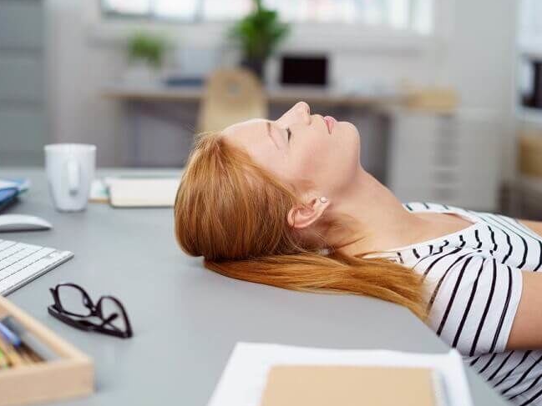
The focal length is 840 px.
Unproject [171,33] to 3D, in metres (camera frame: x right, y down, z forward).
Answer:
(-0.68, -1.15, 5.69)

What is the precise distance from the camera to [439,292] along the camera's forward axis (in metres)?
1.20

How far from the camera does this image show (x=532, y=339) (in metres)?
1.18

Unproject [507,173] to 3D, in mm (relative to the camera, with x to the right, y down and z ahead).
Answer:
(1678, -208, 5924)

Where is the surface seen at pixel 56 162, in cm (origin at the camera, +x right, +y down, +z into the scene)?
(-46, -9, 181)

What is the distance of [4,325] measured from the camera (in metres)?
0.95

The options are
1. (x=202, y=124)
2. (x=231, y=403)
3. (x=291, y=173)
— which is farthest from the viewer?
(x=202, y=124)

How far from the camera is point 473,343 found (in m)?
1.18

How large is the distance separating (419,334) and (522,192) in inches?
188

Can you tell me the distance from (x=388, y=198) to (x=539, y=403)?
429mm

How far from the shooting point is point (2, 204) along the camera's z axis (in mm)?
1796

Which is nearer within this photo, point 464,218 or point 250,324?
point 250,324

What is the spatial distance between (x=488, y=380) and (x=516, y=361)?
50 millimetres

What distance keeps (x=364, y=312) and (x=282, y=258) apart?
0.23m

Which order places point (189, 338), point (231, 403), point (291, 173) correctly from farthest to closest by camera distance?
point (291, 173) → point (189, 338) → point (231, 403)

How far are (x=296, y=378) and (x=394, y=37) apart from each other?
518 centimetres

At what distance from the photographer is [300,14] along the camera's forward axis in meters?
5.85

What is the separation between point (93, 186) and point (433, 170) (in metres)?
3.55

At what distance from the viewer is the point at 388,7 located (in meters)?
5.98

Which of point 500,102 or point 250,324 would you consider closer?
point 250,324

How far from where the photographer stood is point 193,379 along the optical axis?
895 millimetres

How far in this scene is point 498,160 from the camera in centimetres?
534

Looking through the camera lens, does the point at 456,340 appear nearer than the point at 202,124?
Yes
